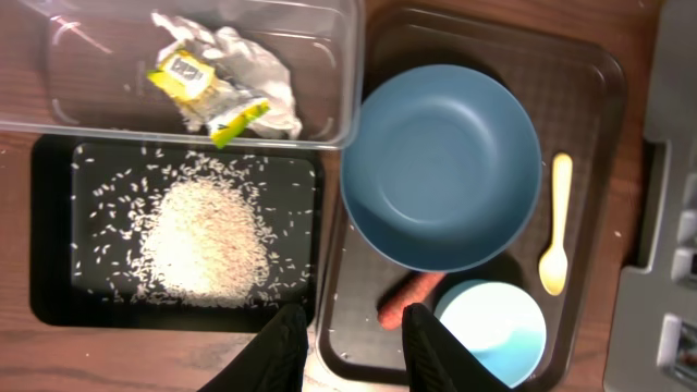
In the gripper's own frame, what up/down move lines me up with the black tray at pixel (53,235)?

Down: 11.6 centimeters

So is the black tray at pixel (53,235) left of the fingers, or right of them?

Left

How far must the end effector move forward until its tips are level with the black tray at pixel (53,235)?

22.3 centimeters

